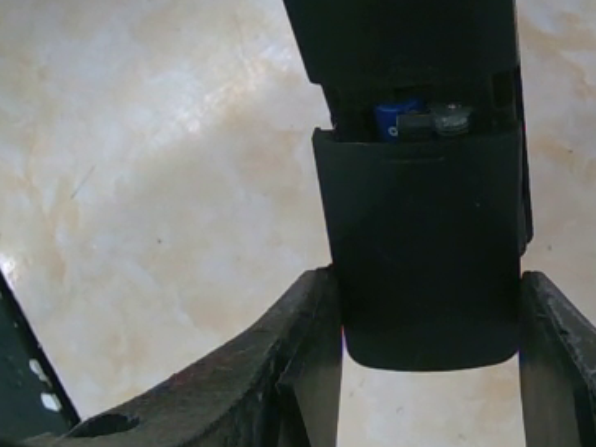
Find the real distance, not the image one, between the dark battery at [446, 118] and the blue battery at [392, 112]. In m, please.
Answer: 0.010 metres
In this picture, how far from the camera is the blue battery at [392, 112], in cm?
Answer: 12.5 centimetres
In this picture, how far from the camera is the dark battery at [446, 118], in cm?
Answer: 12.3 centimetres
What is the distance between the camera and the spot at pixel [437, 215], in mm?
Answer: 130 millimetres
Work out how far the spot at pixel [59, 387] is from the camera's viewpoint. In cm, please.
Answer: 37.1 centimetres
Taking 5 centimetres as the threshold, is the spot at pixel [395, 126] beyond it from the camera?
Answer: yep
